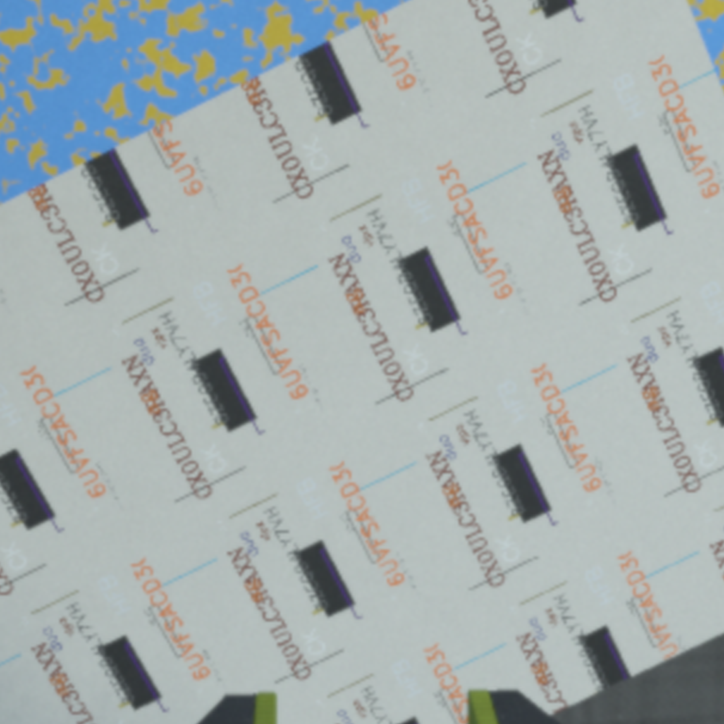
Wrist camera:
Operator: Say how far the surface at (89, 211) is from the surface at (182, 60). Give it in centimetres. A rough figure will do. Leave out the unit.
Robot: 5
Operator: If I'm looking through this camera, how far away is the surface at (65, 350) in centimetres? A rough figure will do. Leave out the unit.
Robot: 34
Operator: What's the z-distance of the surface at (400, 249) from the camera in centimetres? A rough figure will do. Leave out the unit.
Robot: 35
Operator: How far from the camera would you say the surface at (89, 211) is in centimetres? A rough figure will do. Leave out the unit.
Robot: 34
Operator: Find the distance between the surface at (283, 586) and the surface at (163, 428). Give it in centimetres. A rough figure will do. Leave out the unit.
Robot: 6
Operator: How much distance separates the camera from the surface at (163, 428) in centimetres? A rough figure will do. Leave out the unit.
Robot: 35
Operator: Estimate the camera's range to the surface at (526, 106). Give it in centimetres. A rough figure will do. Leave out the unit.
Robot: 34
